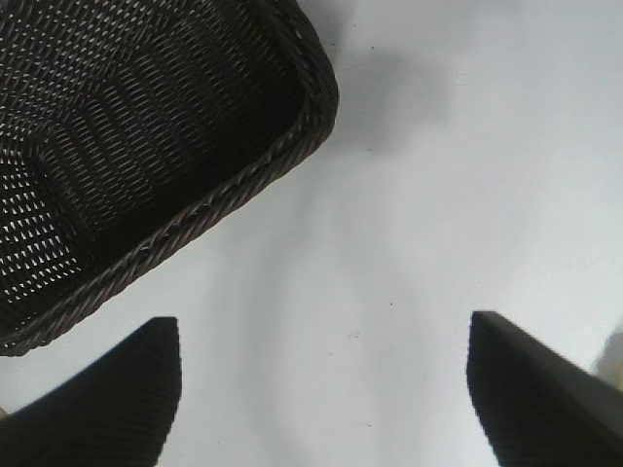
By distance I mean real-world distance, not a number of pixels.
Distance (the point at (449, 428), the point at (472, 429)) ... 0.6in
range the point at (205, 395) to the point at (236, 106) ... 8.1in
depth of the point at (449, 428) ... 12.5in
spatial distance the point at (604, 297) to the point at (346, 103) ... 7.9in
